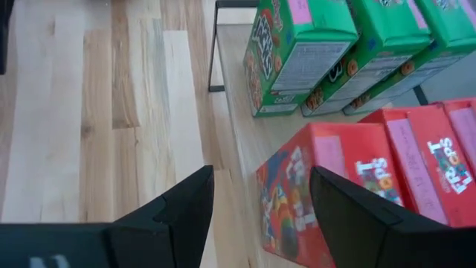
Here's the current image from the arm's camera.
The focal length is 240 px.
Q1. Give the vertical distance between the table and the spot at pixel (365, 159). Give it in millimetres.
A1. Approx. 274mm

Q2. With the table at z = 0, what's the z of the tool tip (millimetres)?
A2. Approx. 269mm

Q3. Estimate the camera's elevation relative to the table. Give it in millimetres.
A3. Approx. 374mm

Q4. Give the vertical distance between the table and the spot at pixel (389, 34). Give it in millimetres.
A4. Approx. 272mm

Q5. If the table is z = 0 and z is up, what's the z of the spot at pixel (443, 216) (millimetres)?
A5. Approx. 273mm

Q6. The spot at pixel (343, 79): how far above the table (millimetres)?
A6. Approx. 224mm

